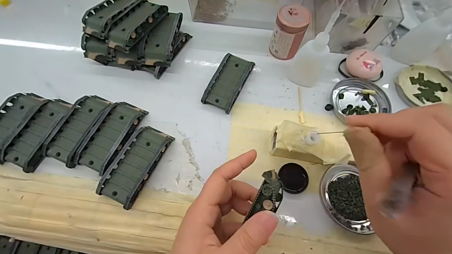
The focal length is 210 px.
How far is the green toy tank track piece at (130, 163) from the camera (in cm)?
25.7
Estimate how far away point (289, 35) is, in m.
0.29
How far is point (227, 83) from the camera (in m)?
0.30
